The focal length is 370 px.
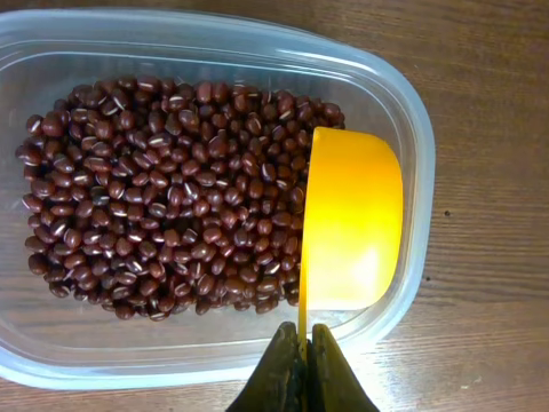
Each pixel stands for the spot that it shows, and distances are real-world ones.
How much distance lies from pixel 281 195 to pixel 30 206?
0.093m

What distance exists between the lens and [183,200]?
0.483 ft

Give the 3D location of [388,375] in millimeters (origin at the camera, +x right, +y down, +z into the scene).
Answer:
(74, 110, 235)

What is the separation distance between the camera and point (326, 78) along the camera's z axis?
184 mm

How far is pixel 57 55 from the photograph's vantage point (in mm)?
171

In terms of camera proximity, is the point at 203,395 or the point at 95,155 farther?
the point at 203,395

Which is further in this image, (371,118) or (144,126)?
(371,118)

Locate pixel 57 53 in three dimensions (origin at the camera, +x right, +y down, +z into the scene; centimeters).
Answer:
(-9.5, -6.7, 17.1)

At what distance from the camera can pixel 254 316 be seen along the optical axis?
21.1cm

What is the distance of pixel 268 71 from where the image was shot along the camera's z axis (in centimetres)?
18.1

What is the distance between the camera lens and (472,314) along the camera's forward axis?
0.237 metres

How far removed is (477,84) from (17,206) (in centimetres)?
25.0

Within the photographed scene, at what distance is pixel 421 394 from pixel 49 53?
286 mm

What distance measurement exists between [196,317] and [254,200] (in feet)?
0.293

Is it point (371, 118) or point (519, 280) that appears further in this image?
point (519, 280)

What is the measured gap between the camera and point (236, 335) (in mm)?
212

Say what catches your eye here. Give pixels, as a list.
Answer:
- clear plastic tub [14, 332]
- yellow scoop [351, 218]

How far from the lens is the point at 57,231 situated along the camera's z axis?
0.469 ft
